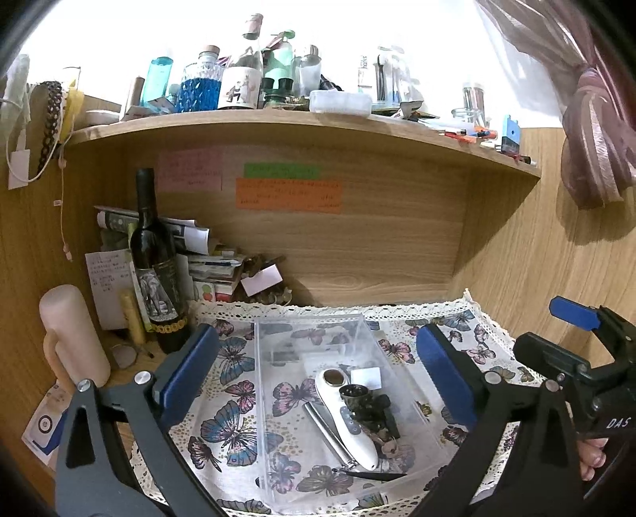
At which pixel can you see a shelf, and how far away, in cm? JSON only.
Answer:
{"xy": [278, 119], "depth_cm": 21.9}

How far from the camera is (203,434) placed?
201 mm

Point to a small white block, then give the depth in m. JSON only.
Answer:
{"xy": [367, 378], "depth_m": 0.266}

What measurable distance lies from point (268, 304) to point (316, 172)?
259 mm

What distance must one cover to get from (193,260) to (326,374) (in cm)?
27.4

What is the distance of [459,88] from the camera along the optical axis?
413 mm

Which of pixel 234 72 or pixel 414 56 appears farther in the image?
pixel 414 56

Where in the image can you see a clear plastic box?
(318,330)

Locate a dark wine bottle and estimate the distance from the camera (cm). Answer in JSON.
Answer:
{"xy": [155, 271], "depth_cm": 27.8}

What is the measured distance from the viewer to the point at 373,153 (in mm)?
440

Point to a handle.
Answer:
(50,354)

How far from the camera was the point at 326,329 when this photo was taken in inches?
14.18

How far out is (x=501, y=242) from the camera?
38.8cm

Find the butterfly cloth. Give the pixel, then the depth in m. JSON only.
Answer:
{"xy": [235, 398], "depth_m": 0.265}

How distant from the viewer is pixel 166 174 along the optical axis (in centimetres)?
40.1

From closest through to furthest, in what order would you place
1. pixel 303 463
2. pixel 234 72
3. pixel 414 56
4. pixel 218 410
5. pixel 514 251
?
pixel 303 463
pixel 234 72
pixel 218 410
pixel 514 251
pixel 414 56

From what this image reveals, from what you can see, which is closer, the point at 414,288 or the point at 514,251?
the point at 514,251

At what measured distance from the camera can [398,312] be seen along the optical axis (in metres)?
0.476

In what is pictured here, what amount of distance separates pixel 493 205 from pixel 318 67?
16.75 inches

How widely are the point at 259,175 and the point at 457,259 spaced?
49.3 centimetres

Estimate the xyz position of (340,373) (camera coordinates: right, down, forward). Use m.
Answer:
(0.029, 0.149, 0.287)

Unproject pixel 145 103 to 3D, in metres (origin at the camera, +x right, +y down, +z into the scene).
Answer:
(-0.232, -0.206, 0.218)

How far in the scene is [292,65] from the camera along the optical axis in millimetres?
291
